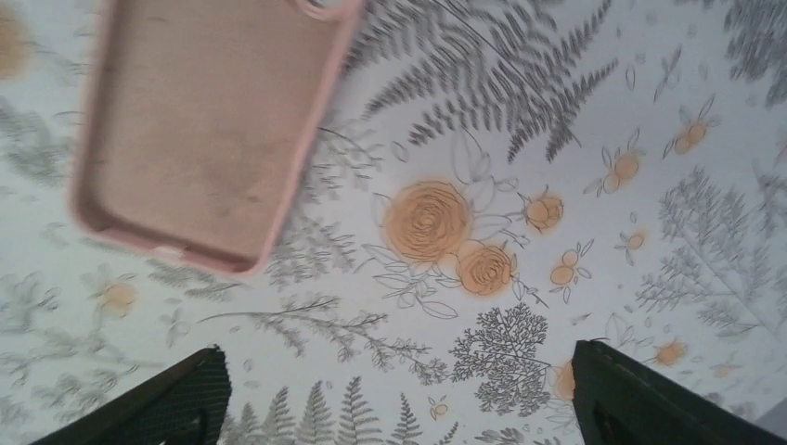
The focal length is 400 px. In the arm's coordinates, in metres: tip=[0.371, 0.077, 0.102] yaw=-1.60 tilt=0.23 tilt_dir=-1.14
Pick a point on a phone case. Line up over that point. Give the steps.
Phone case: at (217, 71)
Spot straight below the gripper: (364, 234)
Error right in the image ≈ -0.052 m
Error up in the image ≈ 0.070 m
Image right, in the arm's axes = (cos(yaw), sin(yaw)) = (cos(-1.60), sin(-1.60)) = (-0.029, -1.000)
Image up, in the arm's axes = (-sin(yaw), cos(yaw)) = (1.000, -0.029)
Move = error right × image right + error up × image up = -0.052 × (-0.029, -1.000) + 0.070 × (1.000, -0.029) = (0.072, 0.050) m
New position = tip + move = (0.371, 0.077) + (0.072, 0.050) = (0.443, 0.127) m
Distance to move = √(0.072² + 0.050²) = 0.088 m
Lined up already (within 0.02 m)? 0.088 ≥ 0.02, so no
